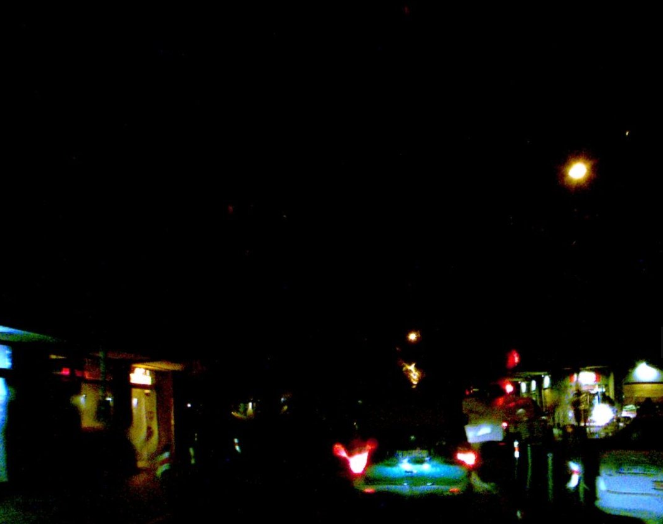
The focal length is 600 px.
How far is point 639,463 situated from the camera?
593cm

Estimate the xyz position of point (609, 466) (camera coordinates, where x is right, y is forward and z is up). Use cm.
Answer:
(335, 666, -236)

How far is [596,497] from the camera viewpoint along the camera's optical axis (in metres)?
6.56

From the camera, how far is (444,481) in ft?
26.7

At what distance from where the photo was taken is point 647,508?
5.65 meters

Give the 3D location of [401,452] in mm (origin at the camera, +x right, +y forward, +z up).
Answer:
(1011, 8407, -2688)

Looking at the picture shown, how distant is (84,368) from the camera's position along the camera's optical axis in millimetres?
15090

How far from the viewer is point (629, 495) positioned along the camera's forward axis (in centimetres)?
587

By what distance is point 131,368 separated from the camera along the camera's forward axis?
676 inches

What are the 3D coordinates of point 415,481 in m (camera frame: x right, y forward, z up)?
(1.18, 8.16, -3.05)

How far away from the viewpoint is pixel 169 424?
19.8 m

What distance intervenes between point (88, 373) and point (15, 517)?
624cm

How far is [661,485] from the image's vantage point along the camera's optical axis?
5.63m
